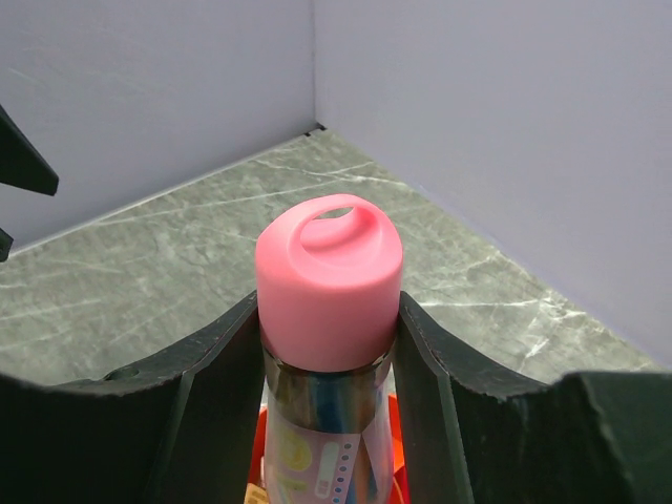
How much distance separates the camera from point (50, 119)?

In this image, the depth of point (50, 119) is roughly 47.4 centimetres.

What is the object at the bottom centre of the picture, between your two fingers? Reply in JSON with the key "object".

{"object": "bottle with a pink cap"}

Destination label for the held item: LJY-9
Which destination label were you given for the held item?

The destination label is LJY-9.

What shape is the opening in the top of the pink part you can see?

It is a rounded, oval opening.

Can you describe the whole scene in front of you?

Two black gripper fingers are closed around an upright container, with something red or orange partly visible behind its lower part. Beyond it is a grey-green marbled surface that meets plain, pale grey-lavender walls at a corner. Part of another dark object pokes in at the left edge.

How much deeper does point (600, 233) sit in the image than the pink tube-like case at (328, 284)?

The extra depth of point (600, 233) over the pink tube-like case at (328, 284) is 27.4 centimetres.

